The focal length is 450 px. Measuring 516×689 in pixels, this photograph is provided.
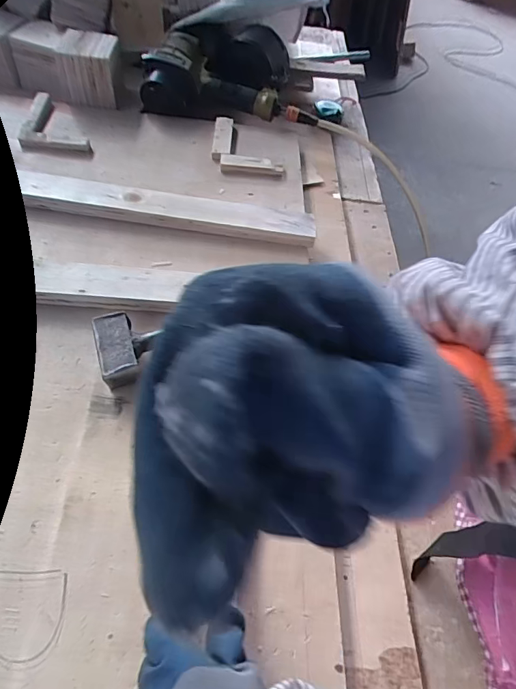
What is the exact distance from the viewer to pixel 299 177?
0.769 metres

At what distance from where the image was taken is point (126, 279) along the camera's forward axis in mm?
552

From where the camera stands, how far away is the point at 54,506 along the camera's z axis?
0.417m

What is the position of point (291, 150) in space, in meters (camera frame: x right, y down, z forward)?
(0.062, -0.357, 0.817)

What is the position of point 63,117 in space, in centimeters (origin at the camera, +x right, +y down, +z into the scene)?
(-33.8, -39.4, 77.1)

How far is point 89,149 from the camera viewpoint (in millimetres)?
725

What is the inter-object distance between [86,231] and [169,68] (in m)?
0.366

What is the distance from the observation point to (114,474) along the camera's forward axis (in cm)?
44.2

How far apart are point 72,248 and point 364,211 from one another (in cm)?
49.5

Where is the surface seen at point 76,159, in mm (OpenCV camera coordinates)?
(-288, -294, 706)

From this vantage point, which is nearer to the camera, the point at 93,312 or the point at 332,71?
the point at 93,312

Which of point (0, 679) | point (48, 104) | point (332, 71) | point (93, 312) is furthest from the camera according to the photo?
point (332, 71)

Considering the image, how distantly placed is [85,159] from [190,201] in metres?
0.208

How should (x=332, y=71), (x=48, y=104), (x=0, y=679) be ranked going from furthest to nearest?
1. (x=332, y=71)
2. (x=48, y=104)
3. (x=0, y=679)

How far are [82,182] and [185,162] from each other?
0.576 ft

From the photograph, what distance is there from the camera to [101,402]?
48.4cm

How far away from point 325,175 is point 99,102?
17.51 inches

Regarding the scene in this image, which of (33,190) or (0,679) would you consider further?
(33,190)

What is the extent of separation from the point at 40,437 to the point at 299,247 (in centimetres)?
42.2

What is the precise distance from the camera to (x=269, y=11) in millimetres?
805

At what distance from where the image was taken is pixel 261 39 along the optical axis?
0.832 meters

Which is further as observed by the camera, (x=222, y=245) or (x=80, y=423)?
(x=222, y=245)

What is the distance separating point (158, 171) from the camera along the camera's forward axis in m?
0.711
